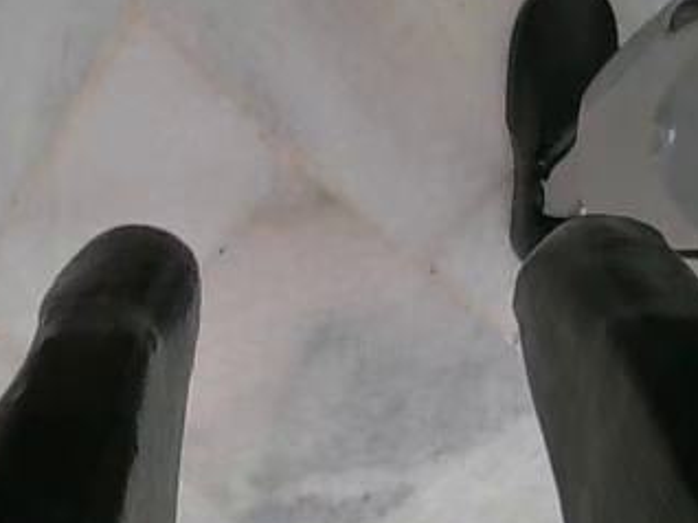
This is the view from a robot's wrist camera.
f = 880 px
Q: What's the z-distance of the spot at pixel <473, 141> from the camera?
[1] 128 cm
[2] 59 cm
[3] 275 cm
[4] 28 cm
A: [2]
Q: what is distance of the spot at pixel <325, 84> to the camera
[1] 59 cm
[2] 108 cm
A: [1]
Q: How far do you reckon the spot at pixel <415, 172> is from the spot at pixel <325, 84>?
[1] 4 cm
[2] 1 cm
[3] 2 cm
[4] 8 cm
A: [4]
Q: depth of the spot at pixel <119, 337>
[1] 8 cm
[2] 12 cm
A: [1]
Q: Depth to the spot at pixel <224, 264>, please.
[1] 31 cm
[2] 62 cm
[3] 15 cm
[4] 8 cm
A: [2]
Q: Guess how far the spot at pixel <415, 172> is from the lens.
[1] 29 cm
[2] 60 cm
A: [2]
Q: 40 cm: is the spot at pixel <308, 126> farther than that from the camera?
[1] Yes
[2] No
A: [1]
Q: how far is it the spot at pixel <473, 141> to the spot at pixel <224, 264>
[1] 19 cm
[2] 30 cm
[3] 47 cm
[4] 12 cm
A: [1]
